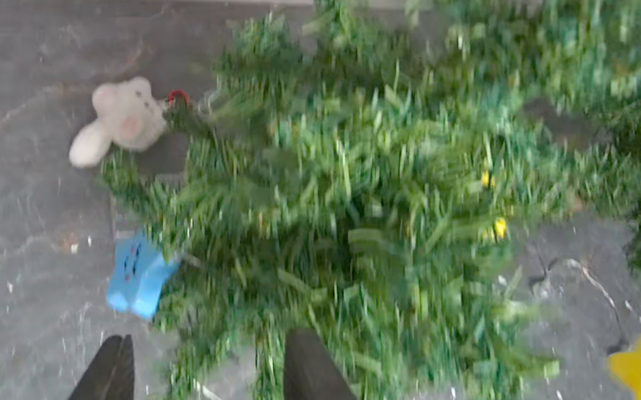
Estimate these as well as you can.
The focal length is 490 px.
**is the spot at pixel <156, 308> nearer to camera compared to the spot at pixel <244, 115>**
no

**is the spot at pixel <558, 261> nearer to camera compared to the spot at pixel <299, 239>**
no

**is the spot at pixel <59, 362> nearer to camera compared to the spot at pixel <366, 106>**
no

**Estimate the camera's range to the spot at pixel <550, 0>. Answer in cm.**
15.8 cm

